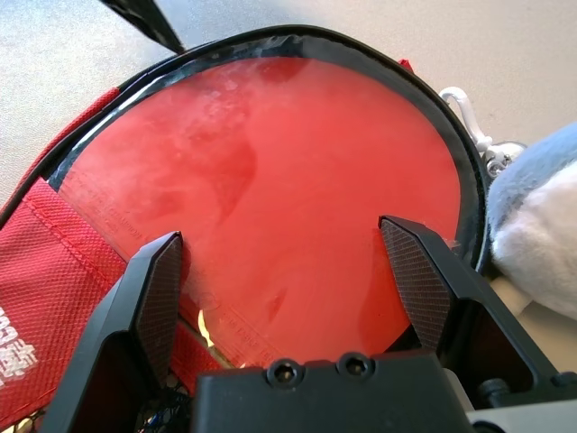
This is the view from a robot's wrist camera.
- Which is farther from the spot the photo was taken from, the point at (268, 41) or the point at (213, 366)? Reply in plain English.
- That's the point at (268, 41).
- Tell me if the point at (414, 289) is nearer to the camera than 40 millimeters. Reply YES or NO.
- NO
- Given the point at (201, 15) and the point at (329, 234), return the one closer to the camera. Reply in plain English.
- The point at (329, 234) is closer to the camera.
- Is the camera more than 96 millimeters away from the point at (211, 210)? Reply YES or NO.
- YES
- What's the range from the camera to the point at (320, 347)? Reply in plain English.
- It's 112 millimeters away.
